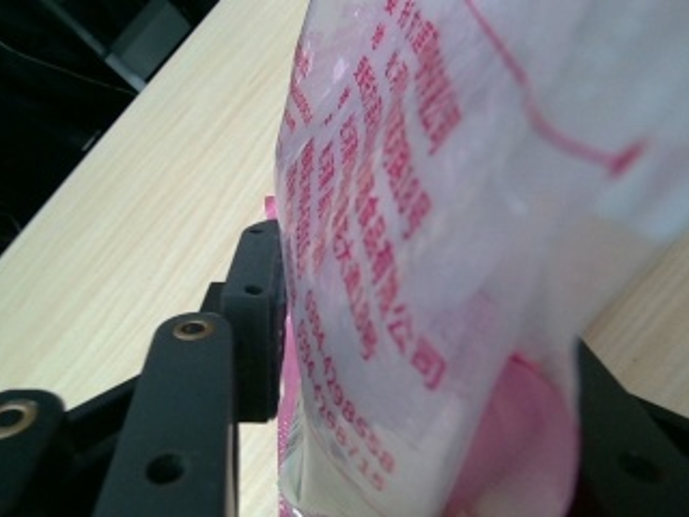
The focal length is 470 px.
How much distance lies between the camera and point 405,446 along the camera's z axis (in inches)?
2.45

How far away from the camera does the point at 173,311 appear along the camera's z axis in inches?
10.29

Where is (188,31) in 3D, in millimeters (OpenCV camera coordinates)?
(-520, -756, 1512)

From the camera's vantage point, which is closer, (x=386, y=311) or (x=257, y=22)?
(x=386, y=311)

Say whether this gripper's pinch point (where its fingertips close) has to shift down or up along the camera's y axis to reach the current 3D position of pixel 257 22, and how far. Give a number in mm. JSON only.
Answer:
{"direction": "up", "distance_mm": 205}

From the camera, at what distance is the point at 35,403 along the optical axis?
58 millimetres

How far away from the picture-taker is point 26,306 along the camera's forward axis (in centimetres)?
35.7

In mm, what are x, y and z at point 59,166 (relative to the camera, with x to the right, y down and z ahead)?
(-933, -300, 1456)

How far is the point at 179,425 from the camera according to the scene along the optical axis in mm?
54

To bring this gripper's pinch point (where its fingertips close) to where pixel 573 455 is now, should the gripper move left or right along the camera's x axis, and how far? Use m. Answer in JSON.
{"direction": "right", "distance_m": 0.025}

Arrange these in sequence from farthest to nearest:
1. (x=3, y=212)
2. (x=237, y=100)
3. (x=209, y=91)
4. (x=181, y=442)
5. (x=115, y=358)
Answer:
1. (x=3, y=212)
2. (x=209, y=91)
3. (x=237, y=100)
4. (x=115, y=358)
5. (x=181, y=442)

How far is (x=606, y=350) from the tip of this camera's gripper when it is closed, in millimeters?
88

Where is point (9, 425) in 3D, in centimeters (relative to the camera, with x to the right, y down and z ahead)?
(-4.3, 2.2, 5.7)

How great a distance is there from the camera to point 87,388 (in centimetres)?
26.8

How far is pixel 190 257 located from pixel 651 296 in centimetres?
22.6

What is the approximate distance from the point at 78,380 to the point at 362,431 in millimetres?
273

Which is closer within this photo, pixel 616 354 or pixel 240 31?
pixel 616 354

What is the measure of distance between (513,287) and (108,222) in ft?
1.188

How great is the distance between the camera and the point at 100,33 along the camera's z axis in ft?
4.432

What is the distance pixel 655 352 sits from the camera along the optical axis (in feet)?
0.467

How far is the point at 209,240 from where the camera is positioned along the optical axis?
27.6cm

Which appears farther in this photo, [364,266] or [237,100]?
[237,100]

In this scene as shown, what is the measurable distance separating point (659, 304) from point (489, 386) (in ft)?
0.389

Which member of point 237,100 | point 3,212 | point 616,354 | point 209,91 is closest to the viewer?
point 616,354

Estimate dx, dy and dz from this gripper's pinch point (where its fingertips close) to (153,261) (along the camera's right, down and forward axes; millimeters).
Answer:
(-125, -5, 181)

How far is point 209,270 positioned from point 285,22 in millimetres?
216

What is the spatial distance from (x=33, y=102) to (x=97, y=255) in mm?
1707
